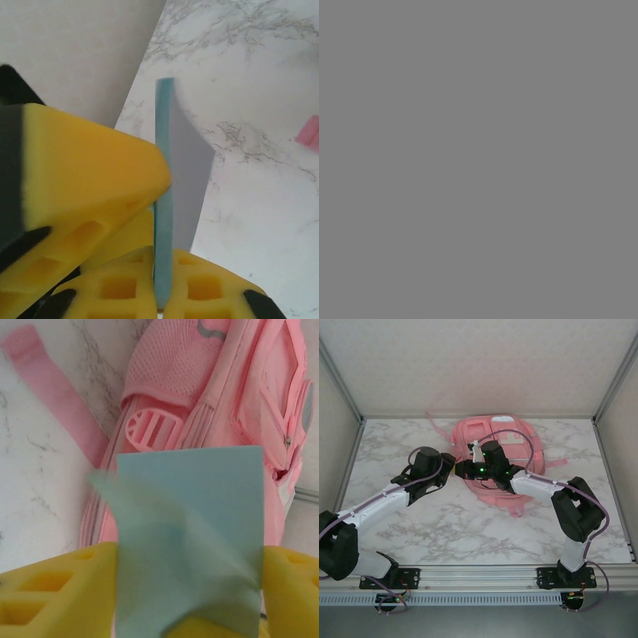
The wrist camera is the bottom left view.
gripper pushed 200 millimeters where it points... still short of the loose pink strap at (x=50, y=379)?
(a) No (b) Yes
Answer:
a
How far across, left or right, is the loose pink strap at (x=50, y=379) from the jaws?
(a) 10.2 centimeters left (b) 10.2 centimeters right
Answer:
a
